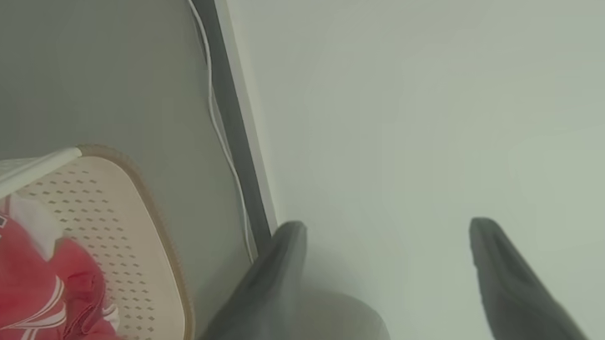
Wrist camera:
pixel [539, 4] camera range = 0.573 m
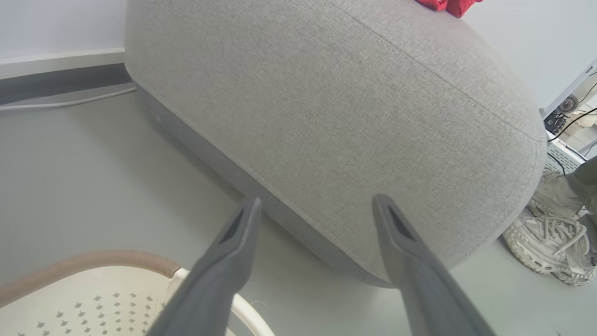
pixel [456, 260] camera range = 0.291 m
